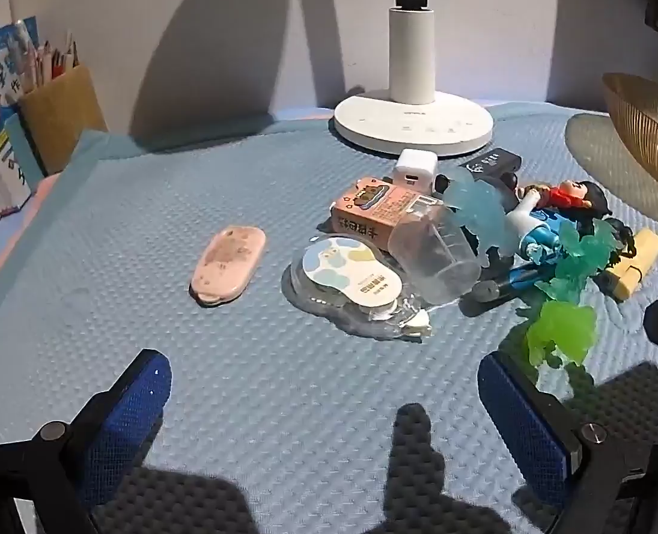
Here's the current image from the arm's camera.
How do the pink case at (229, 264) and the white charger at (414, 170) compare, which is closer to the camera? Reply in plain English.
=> The pink case.
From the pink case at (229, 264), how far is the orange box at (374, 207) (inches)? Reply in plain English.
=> 3 inches or so.
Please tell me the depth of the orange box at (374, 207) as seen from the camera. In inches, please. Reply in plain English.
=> Roughly 8 inches from the viewpoint.
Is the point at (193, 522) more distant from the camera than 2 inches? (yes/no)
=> yes
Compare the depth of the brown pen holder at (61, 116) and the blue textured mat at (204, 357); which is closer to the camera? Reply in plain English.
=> The blue textured mat sits closer.
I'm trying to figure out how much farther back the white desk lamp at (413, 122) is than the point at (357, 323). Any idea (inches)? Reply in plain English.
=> Around 5 inches, I think.
